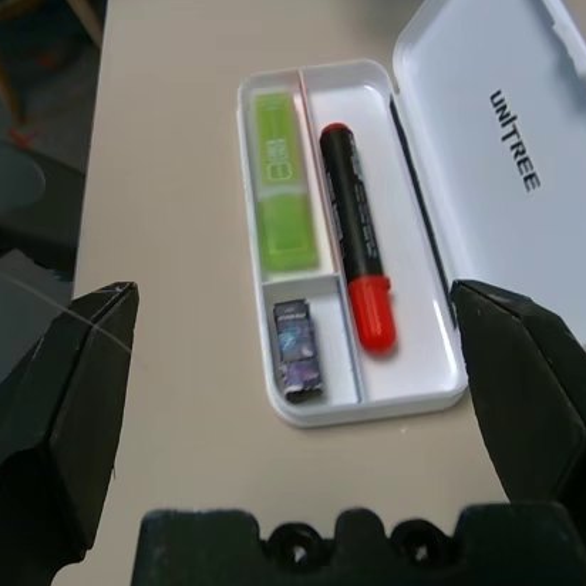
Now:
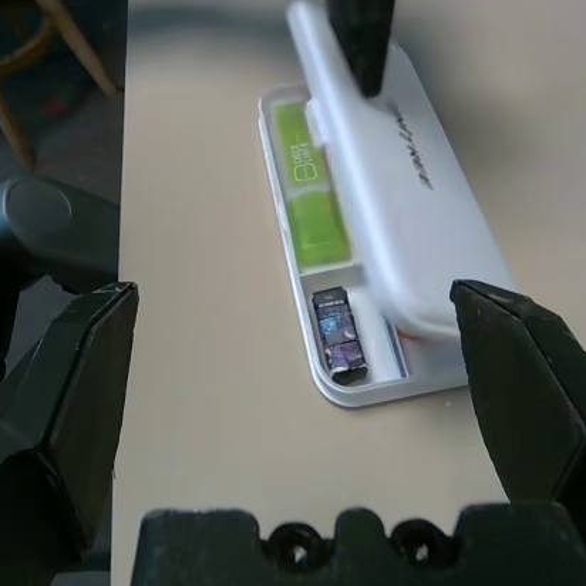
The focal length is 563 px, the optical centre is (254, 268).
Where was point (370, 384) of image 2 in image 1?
[324, 406]
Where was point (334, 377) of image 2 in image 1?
[288, 396]
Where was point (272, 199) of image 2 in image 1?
[243, 197]
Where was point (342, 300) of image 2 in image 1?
[303, 314]
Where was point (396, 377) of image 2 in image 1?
[351, 401]
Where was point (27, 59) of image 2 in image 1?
[20, 7]
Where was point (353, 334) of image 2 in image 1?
[311, 352]
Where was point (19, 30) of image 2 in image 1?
out of view
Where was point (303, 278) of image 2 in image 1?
[266, 286]
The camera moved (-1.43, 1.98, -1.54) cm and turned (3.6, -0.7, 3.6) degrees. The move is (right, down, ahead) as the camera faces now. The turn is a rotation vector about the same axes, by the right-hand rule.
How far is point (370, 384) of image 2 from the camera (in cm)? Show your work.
Same point in image 1: (324, 406)
Lens distortion: small
Corrected for the turn = (324, 406) rotated by (-3.6, 0.7, -3.6) degrees = (342, 439)
Parallax in y = 439 - 384 = 55 px
Pixels from centre = 439 - 268 = 171 px
Depth = (focal length × move down - pixels from centre × move ahead) / parallax = (563 × 1.98 - 171 × (-1.54)) / 55 = (1114.74 - (-263.34)) / 55 = 1378.08 / 55 = 25.1 cm
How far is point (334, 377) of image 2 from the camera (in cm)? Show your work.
Same point in image 1: (288, 396)
Lens distortion: small
Corrected for the turn = (288, 396) rotated by (-3.6, 0.7, -3.6) degrees = (305, 431)
Parallax in y = 431 - 377 = 54 px
Pixels from centre = 431 - 268 = 163 px
Depth = (focal length × move down - pixels from centre × move ahead) / parallax = (563 × 1.98 - 163 × (-1.54)) / 54 = (1114.74 - (-251.02)) / 54 = 1365.76 / 54 = 25.3 cm
